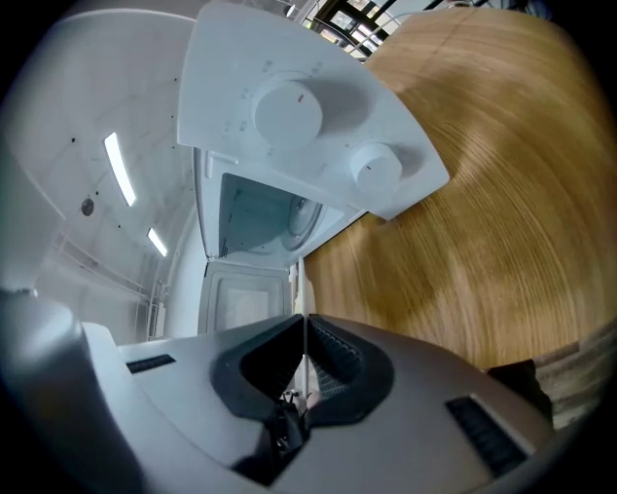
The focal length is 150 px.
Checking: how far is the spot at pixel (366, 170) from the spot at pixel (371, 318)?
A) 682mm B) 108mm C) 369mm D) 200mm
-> D
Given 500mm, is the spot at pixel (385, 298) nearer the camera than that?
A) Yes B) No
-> A
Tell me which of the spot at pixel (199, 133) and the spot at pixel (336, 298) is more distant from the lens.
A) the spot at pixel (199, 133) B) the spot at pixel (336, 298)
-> B
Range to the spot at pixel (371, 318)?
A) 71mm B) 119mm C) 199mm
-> C
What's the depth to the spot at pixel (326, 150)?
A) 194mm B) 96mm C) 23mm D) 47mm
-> B
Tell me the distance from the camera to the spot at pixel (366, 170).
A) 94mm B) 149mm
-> A
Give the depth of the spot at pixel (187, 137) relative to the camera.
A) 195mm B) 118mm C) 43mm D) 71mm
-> D
